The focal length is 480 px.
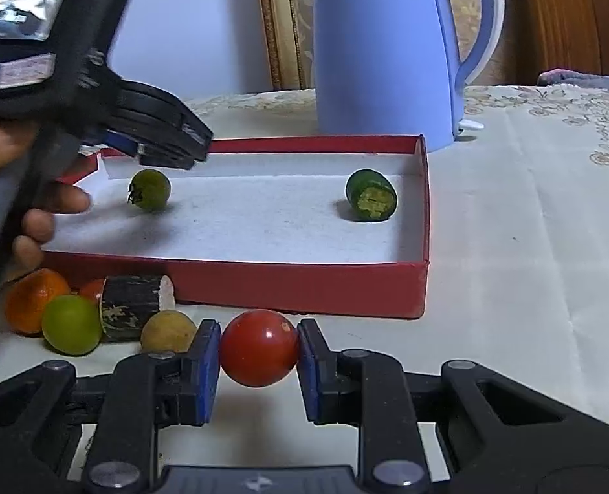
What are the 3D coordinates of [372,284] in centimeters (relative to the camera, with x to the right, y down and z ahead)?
(3.3, 1.9, 23.6)

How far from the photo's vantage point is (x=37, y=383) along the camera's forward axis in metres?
0.079

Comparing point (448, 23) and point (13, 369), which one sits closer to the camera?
point (13, 369)

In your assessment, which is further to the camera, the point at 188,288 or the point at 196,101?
the point at 196,101

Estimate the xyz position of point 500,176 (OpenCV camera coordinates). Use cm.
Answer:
(16.5, -5.7, 38.0)

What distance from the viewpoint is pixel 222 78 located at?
45.34 inches

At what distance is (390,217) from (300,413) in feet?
0.582

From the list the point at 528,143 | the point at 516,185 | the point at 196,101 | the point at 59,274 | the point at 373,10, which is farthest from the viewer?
the point at 196,101

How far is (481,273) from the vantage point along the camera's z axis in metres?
0.270

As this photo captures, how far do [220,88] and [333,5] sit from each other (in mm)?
807

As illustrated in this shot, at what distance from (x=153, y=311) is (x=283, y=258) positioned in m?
0.098

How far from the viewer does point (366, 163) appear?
39.7cm

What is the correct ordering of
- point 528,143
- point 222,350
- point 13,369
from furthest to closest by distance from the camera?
1. point 528,143
2. point 13,369
3. point 222,350

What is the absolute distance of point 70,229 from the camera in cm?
37.3

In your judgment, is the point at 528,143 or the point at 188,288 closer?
the point at 188,288

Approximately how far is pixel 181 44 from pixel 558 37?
93.9 centimetres

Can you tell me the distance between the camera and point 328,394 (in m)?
0.097

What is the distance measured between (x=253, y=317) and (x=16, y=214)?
127 mm

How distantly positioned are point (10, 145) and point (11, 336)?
0.448 feet

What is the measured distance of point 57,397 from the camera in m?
0.075

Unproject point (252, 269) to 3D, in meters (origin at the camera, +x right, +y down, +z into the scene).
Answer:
(-0.026, 0.012, 0.245)

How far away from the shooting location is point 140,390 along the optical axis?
0.260 ft

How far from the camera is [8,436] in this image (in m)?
0.058
